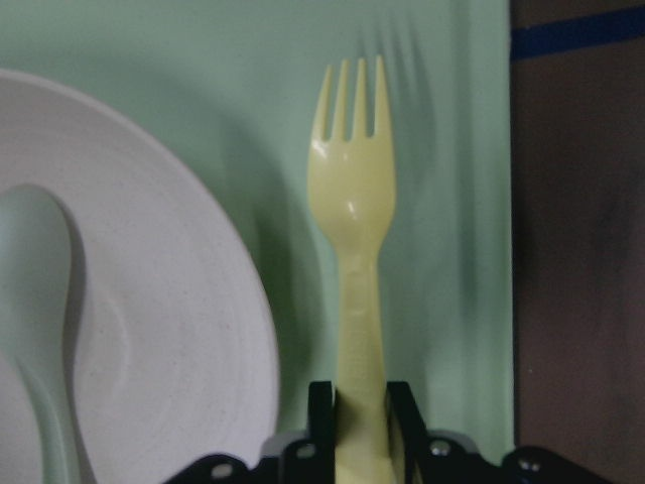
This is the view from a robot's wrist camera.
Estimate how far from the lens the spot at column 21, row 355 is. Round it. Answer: Its depth is about 0.18 m.
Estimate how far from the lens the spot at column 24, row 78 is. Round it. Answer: Its depth is about 0.14 m.
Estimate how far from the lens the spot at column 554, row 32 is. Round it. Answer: Its depth is about 0.15 m.
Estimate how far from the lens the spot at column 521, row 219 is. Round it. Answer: Its depth is about 0.17 m.
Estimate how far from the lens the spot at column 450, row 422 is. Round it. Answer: Its depth is about 0.18 m.
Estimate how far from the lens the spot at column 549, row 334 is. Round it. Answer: Its depth is about 0.17 m.
